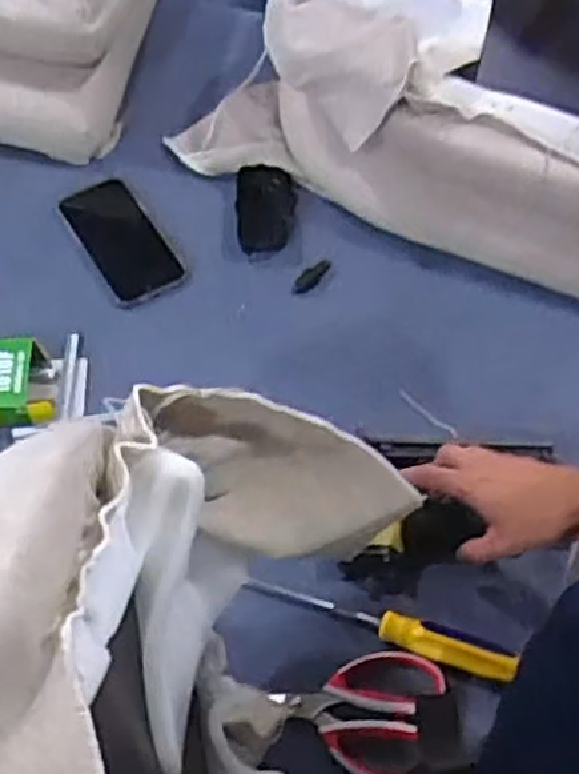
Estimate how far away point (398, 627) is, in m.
0.731
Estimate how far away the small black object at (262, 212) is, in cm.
95.5
